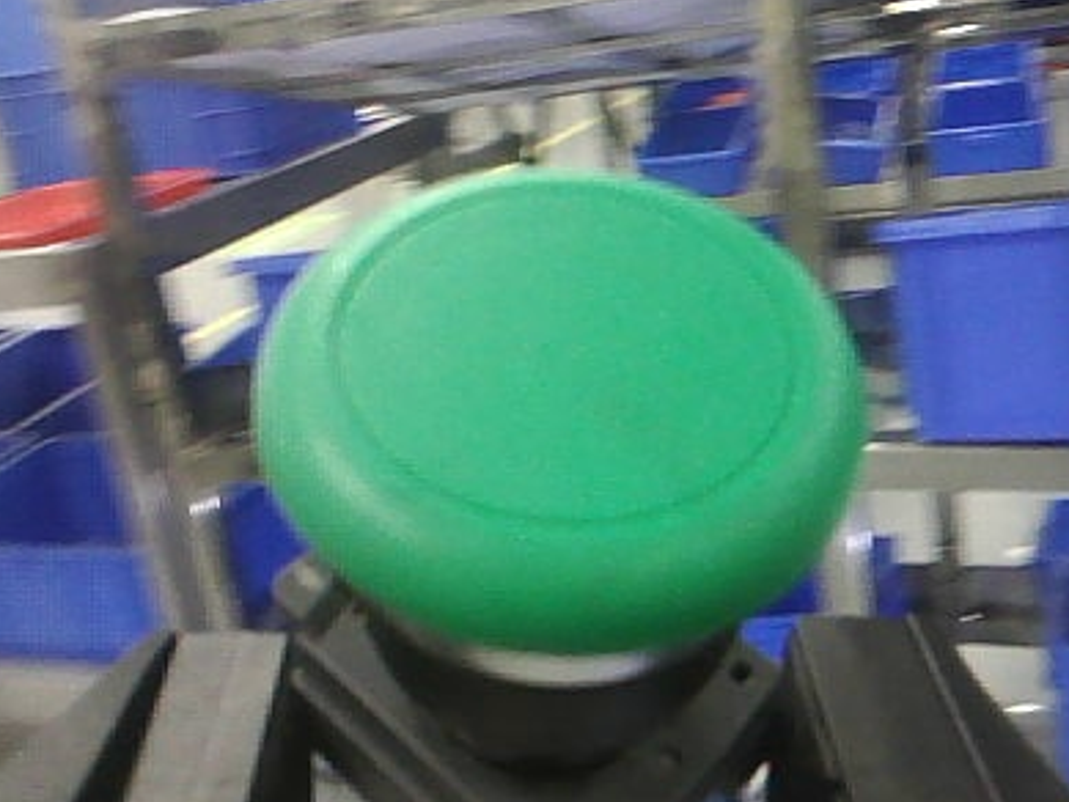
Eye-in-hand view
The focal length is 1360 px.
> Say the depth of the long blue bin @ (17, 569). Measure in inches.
About 63.2in from the camera.
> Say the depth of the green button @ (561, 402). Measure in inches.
About 3.9in from the camera.
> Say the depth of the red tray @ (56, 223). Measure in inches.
About 56.4in from the camera.
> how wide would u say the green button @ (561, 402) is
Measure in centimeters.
4.5cm or so.
